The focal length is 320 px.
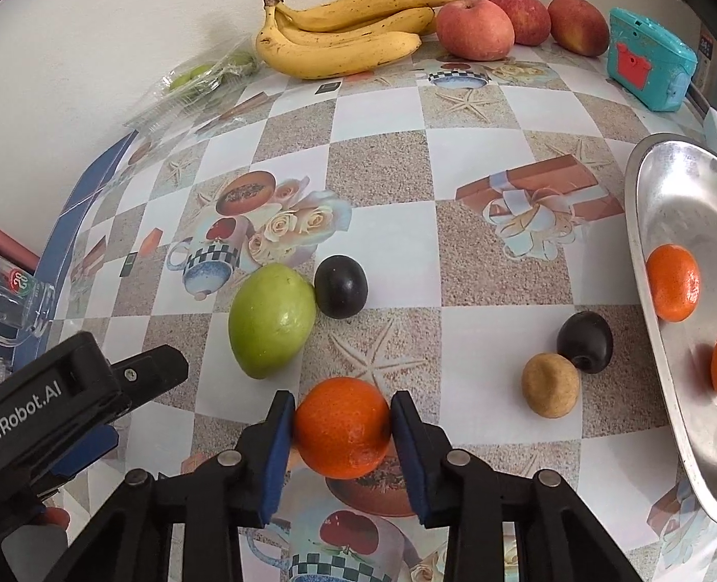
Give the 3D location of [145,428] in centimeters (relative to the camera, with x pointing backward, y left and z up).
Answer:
(-15.6, 13.9, -8.8)

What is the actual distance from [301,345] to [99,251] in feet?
0.992

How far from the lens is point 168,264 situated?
20.8 cm

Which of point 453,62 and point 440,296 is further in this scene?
point 453,62

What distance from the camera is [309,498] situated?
0.118 metres

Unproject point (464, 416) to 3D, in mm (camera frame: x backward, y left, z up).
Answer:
(-118, -45, -51)

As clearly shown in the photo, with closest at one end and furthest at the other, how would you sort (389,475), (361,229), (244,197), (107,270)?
(389,475)
(361,229)
(244,197)
(107,270)

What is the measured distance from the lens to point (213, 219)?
0.211 metres

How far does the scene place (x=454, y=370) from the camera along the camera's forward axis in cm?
12.7

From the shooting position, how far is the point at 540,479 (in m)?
0.061

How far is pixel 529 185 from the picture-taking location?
15.1cm

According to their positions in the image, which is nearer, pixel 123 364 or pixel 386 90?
pixel 123 364

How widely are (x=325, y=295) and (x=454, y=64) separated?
0.247m

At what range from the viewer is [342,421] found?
9.7cm

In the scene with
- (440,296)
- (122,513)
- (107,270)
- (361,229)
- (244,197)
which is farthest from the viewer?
(107,270)

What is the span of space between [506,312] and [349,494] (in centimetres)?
10.7

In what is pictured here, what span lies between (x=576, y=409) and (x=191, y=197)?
30.0 cm

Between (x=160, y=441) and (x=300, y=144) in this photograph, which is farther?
(x=300, y=144)

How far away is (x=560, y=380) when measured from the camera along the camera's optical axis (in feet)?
0.308

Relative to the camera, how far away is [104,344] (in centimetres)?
20.1

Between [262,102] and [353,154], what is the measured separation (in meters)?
0.156

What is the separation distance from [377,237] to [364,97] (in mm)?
139

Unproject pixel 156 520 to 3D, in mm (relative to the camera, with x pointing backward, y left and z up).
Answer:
(-49, 49, -56)
